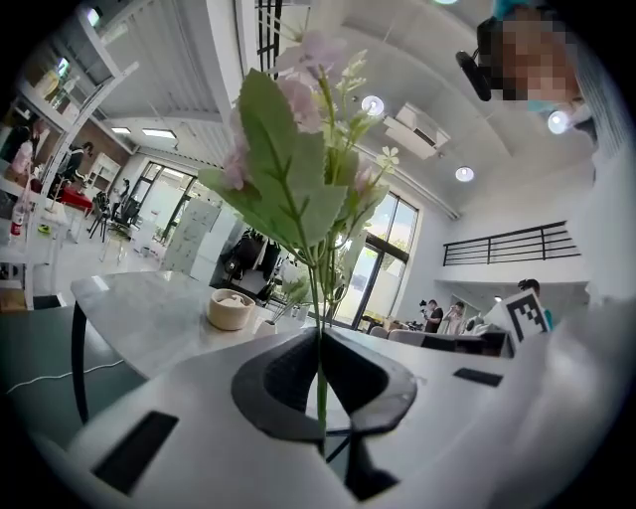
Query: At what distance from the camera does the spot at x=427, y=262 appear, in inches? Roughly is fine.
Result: around 156 inches
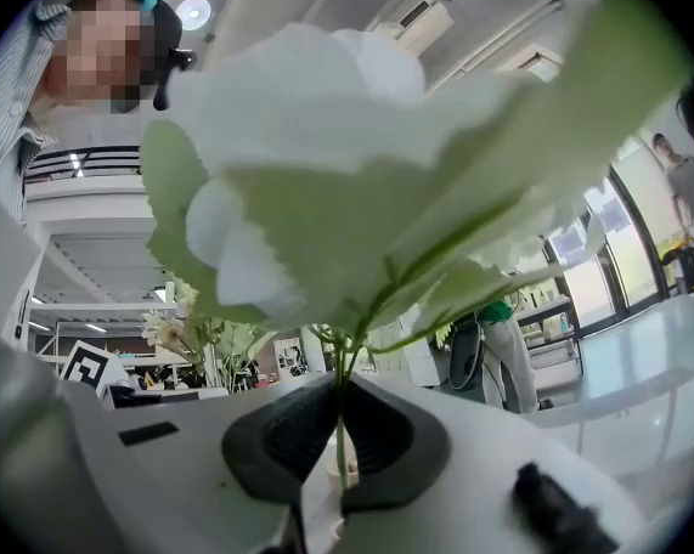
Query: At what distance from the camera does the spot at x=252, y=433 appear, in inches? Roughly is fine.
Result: around 2 inches
